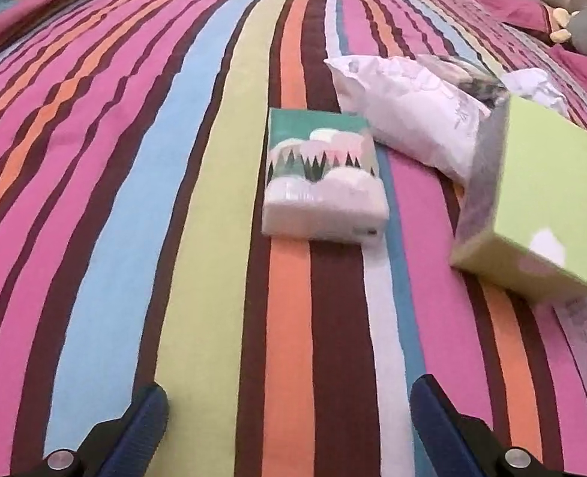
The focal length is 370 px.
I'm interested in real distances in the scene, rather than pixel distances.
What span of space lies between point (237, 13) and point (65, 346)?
367 millimetres

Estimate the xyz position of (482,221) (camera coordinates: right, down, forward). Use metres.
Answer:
(0.075, -0.009, 0.133)

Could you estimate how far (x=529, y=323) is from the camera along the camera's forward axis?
5.71 inches

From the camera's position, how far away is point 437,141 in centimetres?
18.7

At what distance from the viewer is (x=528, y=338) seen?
140 millimetres

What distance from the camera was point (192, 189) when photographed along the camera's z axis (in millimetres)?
170

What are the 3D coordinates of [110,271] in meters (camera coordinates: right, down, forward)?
(-0.074, 0.011, 0.137)

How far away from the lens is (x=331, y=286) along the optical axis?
0.477ft

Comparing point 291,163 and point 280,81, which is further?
point 280,81

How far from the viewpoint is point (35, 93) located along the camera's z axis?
0.227 meters

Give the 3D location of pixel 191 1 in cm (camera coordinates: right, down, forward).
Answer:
(-12.0, -29.5, 37.3)

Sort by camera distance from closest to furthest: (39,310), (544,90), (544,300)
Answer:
(39,310) < (544,300) < (544,90)

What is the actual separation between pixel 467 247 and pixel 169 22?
34.9 centimetres

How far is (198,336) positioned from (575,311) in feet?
0.552

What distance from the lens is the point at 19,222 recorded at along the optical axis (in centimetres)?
14.8

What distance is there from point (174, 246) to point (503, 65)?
1.535 feet

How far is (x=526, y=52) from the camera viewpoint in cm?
50.7

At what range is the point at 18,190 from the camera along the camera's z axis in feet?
0.531

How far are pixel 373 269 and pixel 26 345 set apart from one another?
14.6 cm

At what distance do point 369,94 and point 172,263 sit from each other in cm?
13.7

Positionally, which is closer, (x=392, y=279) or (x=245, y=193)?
(x=392, y=279)

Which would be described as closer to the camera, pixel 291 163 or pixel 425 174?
pixel 291 163

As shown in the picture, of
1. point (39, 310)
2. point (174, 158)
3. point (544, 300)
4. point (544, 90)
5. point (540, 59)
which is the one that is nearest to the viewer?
point (39, 310)
